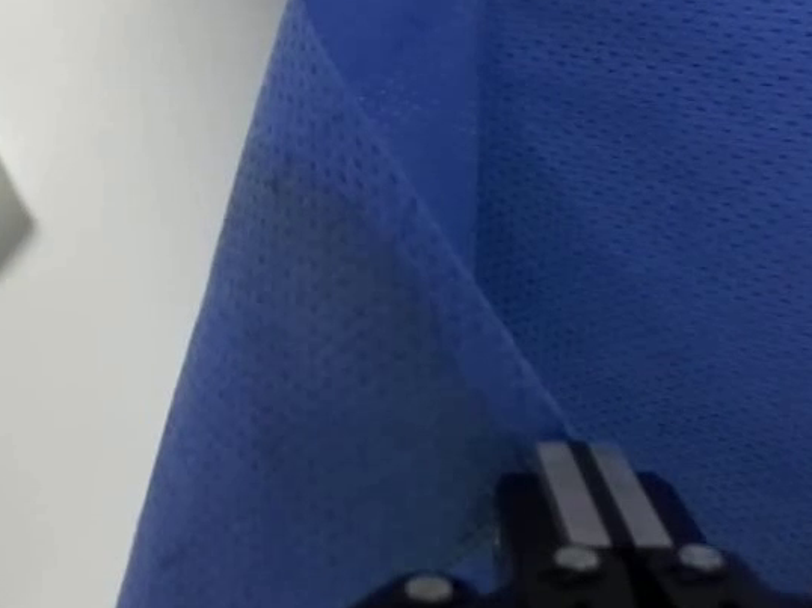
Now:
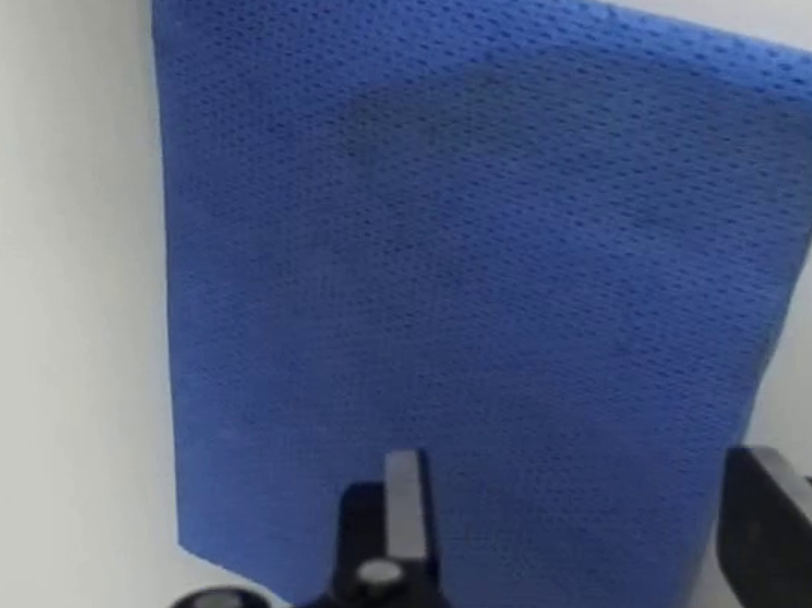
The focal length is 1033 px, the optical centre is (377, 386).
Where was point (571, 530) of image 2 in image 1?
out of view
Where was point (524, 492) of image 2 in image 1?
out of view
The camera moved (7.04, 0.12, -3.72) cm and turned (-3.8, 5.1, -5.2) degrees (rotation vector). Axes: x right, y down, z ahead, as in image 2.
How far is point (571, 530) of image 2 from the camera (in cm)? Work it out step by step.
In image 1: out of view, so can't triangulate
Estimated depth ≈ 31.5 cm
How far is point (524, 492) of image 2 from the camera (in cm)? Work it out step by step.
In image 1: out of view, so can't triangulate
Estimated depth ≈ 31.8 cm
